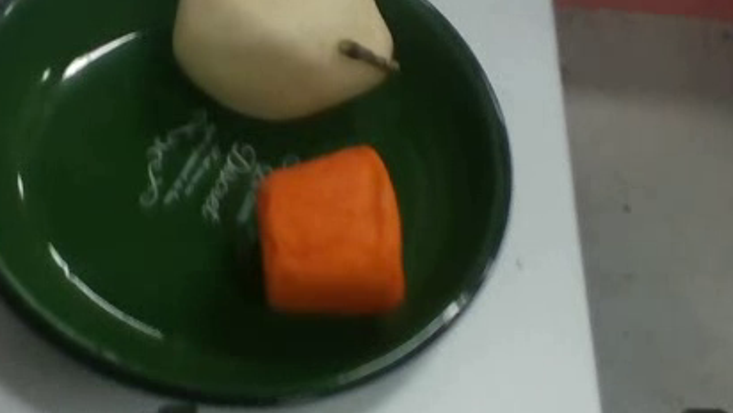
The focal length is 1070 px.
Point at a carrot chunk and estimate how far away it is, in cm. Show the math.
Location: (326, 210)
Opposite edges: (322, 157), (339, 314)
Apparent size = sqrt((339 - 322)^2 + (314 - 157)^2) = 158 px
Real size ≈ 5.8 cm
Depth = focal length * real size / apparent size = 1070 * 5.8 / 158 = 39.3 cm
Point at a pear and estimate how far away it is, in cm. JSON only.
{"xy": [283, 36], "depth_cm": 41.2}
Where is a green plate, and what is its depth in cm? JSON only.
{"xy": [102, 180], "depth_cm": 43.4}
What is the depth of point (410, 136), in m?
0.461
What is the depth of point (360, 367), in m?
0.383
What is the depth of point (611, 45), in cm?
123.5
